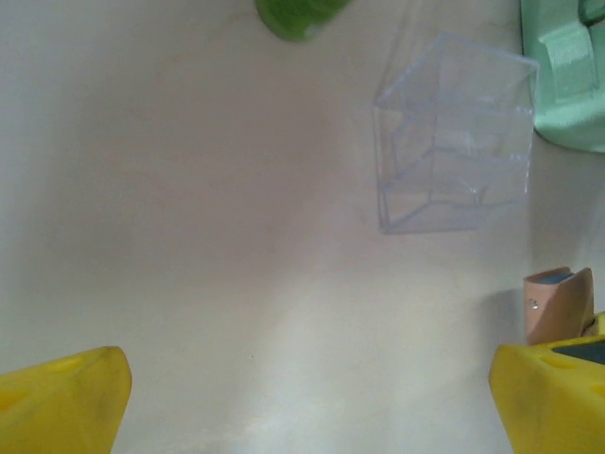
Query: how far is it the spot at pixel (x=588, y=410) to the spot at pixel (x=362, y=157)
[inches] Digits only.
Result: 8.4
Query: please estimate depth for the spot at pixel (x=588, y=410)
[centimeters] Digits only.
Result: 6.3
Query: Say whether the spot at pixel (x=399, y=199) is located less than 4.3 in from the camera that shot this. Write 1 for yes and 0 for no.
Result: 0
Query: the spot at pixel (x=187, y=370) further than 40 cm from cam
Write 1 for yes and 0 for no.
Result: 0
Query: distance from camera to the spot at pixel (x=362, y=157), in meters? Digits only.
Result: 0.260
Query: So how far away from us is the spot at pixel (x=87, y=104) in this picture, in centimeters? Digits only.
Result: 18.1
